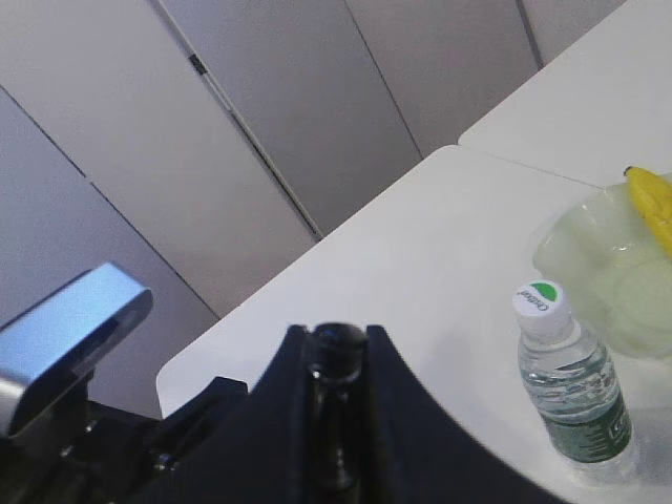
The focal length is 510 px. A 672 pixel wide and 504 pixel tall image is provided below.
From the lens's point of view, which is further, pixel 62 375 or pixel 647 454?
pixel 647 454

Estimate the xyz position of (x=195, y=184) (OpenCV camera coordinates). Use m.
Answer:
(-0.369, -0.124, 1.335)

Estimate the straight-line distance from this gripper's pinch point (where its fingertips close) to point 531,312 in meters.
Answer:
0.235

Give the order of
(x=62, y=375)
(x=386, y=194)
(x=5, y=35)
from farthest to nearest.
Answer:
(x=5, y=35) → (x=386, y=194) → (x=62, y=375)

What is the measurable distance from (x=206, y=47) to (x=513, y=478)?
4.117 feet

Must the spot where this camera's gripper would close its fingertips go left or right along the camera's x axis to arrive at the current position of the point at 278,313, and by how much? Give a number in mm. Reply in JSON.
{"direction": "left", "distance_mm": 89}

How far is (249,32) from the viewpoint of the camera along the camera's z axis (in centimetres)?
122.9

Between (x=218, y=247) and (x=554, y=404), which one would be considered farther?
(x=218, y=247)

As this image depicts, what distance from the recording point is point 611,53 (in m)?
0.852

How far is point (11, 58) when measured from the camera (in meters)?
1.123

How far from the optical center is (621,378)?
0.448 meters

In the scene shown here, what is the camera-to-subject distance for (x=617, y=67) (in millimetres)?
811

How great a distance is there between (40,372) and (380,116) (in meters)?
1.370

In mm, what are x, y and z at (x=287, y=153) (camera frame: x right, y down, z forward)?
(-136, -208, 1366)

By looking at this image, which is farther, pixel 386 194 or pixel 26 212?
pixel 26 212

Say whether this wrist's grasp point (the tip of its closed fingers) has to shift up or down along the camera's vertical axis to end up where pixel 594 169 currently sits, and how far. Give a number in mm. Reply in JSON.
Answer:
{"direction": "up", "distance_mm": 105}

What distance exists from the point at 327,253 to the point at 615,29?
25.01 inches

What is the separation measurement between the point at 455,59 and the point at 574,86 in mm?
725

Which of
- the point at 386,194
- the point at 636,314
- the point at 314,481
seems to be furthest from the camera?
the point at 386,194

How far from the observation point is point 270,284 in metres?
0.858

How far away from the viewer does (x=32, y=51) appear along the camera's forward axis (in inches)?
44.25

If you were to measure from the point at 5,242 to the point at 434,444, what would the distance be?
143.9cm

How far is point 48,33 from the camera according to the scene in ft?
3.635

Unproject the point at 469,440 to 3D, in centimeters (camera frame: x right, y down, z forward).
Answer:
(1.9, 3.0, 7.4)

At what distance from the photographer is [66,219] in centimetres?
131.3

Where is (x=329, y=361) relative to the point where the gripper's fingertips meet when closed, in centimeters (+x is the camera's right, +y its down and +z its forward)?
(-0.1, -0.1, -2.4)

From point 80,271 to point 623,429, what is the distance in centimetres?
132.1
